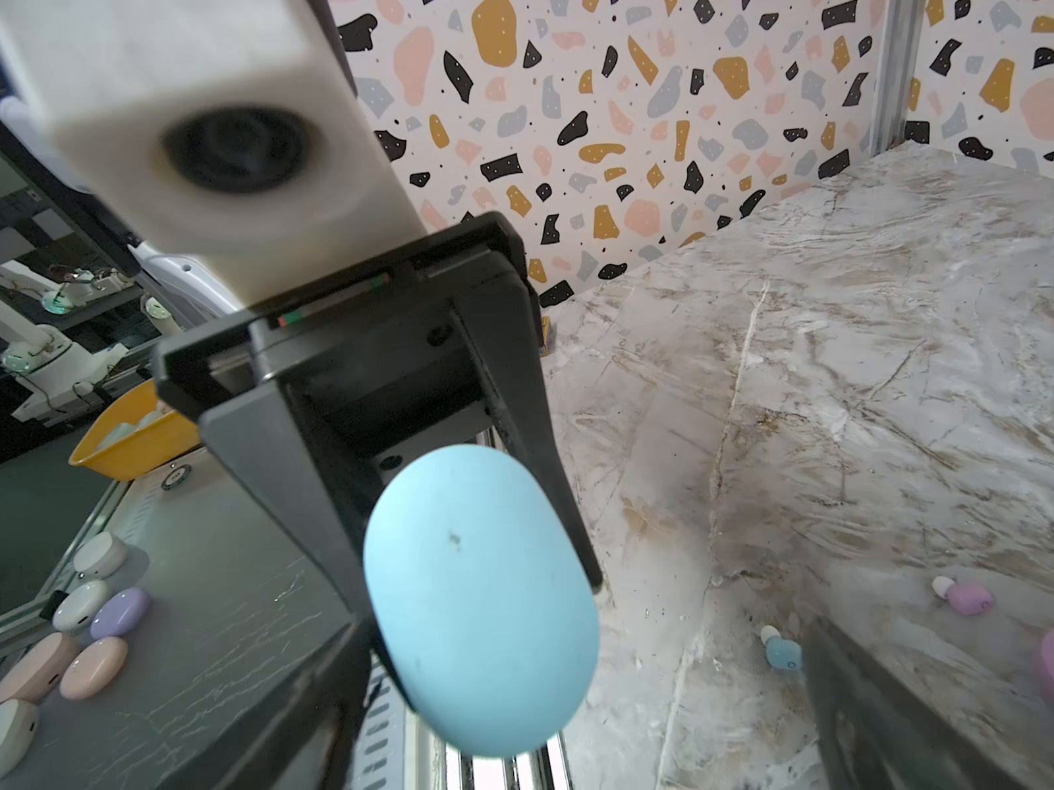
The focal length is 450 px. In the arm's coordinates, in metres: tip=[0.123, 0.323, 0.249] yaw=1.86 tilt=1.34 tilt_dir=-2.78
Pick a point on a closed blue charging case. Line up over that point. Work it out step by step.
Closed blue charging case: pixel (479, 617)
Where the gripper would land: (580, 643)
Error right in the picture ≈ -0.016 m
Error up in the picture ≈ 0.000 m
Picture right, in the arm's axes = (cos(yaw), sin(yaw)) = (cos(1.86), sin(1.86)) = (-0.285, 0.958)
Picture up, in the arm's axes = (-sin(yaw), cos(yaw)) = (-0.958, -0.285)
Move = error right × picture right + error up × picture up = -0.016 × (-0.285, 0.958) + 0.000 × (-0.958, -0.285) = (0.005, -0.015) m
New position = tip + move = (0.123, 0.323) + (0.005, -0.015) = (0.128, 0.308) m
Length of the move = √(0.005² + (-0.015)²) = 0.016 m
Lined up before moving (within 0.02 m)? 0.016 < 0.02, so yes
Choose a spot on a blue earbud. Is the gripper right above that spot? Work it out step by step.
Blue earbud: pixel (782, 650)
Where the gripper would land: (580, 643)
Error right in the picture ≈ 0.068 m
Error up in the picture ≈ 0.070 m
Picture right, in the arm's axes = (cos(yaw), sin(yaw)) = (cos(1.86), sin(1.86)) = (-0.285, 0.958)
Picture up, in the arm's axes = (-sin(yaw), cos(yaw)) = (-0.958, -0.285)
Move = error right × picture right + error up × picture up = 0.068 × (-0.285, 0.958) + 0.070 × (-0.958, -0.285) = (-0.086, 0.045) m
New position = tip + move = (0.123, 0.323) + (-0.086, 0.045) = (0.037, 0.368) m
Length of the move = √((-0.086)² + 0.045²) = 0.097 m
Lined up (within 0.02 m)? 0.097 ≥ 0.02, so no
